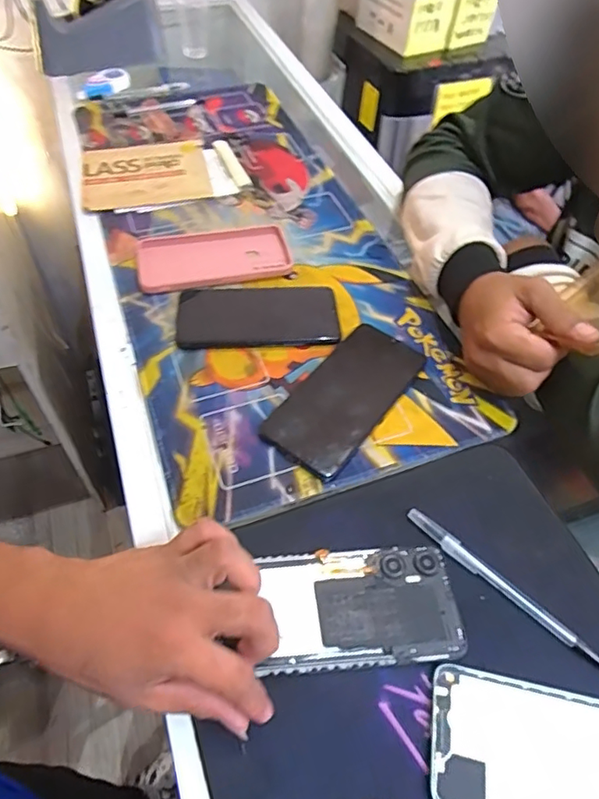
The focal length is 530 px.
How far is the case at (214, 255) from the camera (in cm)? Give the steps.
Opposite edges: (136, 268), (289, 250)
Actual size parallel to the image plane ~ 16.8 cm
Size in pixels = sqrt((289 - 136)**2 + (268 - 250)**2) = 154 px
Distance = focal length * actual size / size in pixels = 530 * 16.8 / 154 = 57.8 cm
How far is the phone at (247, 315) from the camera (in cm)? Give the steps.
Opposite edges: (176, 320), (337, 314)
Actual size parallel to the image plane ~ 16.4 cm
Size in pixels = sqrt((337 - 176)**2 + (320 - 314)**2) = 161 px
Distance = focal length * actual size / size in pixels = 530 * 16.4 / 161 = 54.0 cm
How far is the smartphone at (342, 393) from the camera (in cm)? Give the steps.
Opposite edges: (392, 336), (291, 458)
Actual size parallel to the image plane ~ 14.3 cm
Size in pixels = sqrt((392 - 291)**2 + (458 - 336)**2) = 158 px
Distance = focal length * actual size / size in pixels = 530 * 14.3 / 158 = 48.0 cm
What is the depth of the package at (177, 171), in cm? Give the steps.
Opposite edges: (81, 189), (248, 174)
Actual size parallel to the image plane ~ 21.5 cm
Size in pixels = sqrt((248 - 81)**2 + (189 - 174)**2) = 168 px
Distance = focal length * actual size / size in pixels = 530 * 21.5 / 168 = 67.8 cm
